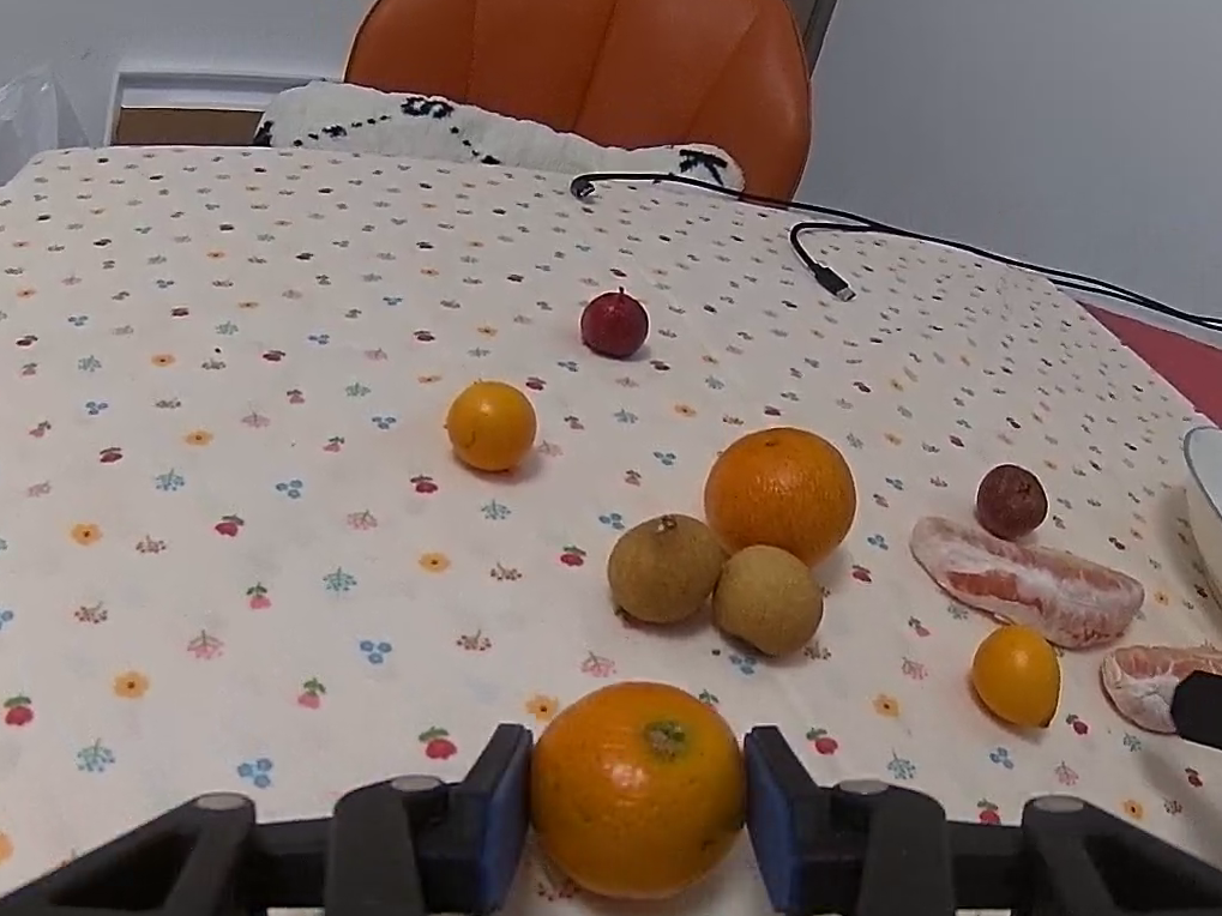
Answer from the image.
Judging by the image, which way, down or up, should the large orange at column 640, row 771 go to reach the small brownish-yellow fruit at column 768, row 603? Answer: up
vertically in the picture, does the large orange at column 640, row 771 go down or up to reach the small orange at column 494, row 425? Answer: up
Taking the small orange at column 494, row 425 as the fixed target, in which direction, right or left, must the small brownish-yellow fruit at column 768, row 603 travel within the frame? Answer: left
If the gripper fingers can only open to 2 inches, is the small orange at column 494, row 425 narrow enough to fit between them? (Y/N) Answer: Y
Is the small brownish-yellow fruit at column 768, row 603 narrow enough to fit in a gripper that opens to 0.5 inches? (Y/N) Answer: N
